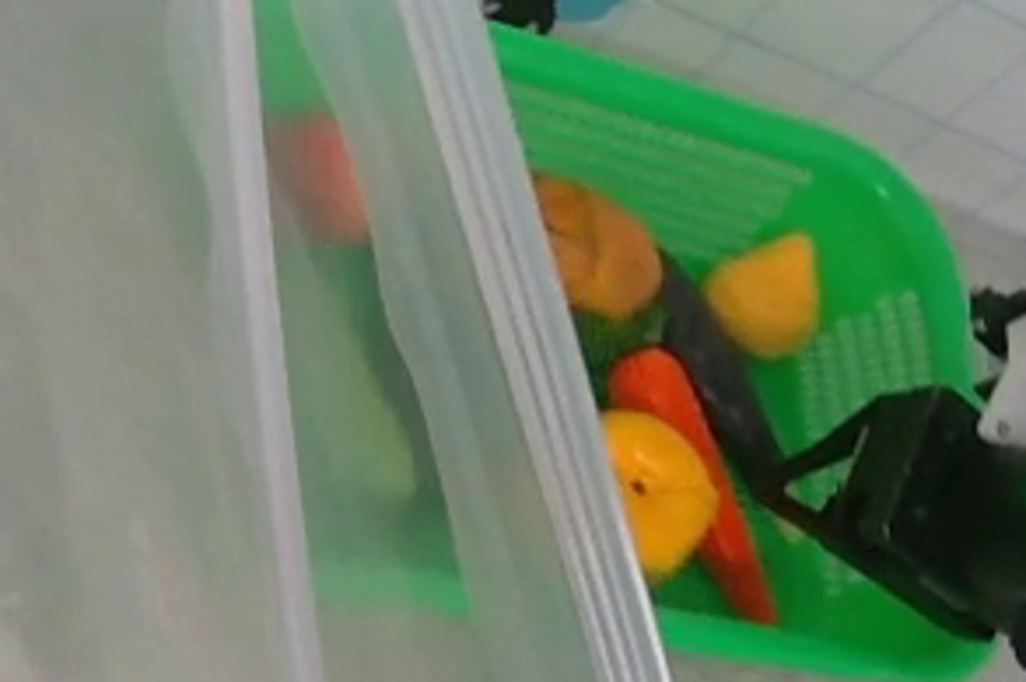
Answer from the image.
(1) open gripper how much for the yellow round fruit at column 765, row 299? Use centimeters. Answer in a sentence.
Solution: The yellow round fruit at column 765, row 299 is roughly 4.6 cm across.
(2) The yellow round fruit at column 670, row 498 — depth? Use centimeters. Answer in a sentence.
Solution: In this image, the depth of the yellow round fruit at column 670, row 498 is roughly 55.6 cm.
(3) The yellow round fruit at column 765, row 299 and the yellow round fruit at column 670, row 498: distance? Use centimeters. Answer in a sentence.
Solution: The vector from the yellow round fruit at column 765, row 299 to the yellow round fruit at column 670, row 498 has a length of 15.9 cm.
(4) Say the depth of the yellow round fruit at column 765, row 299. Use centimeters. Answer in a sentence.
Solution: From the look of it, the yellow round fruit at column 765, row 299 is 66.4 cm from the camera.
